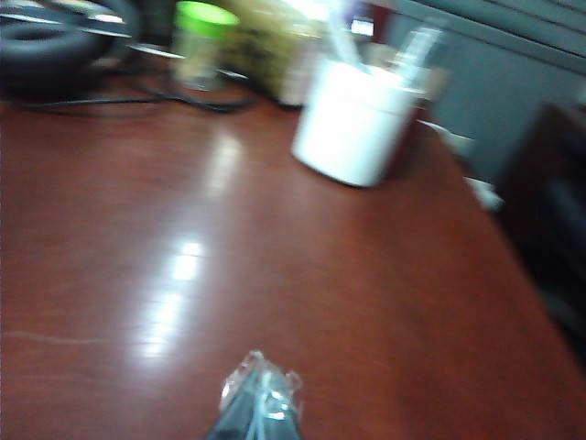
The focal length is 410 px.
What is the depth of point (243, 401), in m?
0.084
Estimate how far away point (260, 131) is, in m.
0.438
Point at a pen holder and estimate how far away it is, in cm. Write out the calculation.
Position in the image: (354, 118)
Opposite edges: (327, 175), (376, 68)
Size in the image = sqrt((376 - 327)^2 + (175 - 68)^2) = 118 px
Actual size ≈ 11.3 cm
Depth = focal length * actual size / size in the image = 410 * 11.3 / 118 = 39.3 cm
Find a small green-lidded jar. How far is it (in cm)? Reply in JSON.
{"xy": [204, 25], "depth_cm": 43.1}
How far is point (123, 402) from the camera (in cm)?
18.9
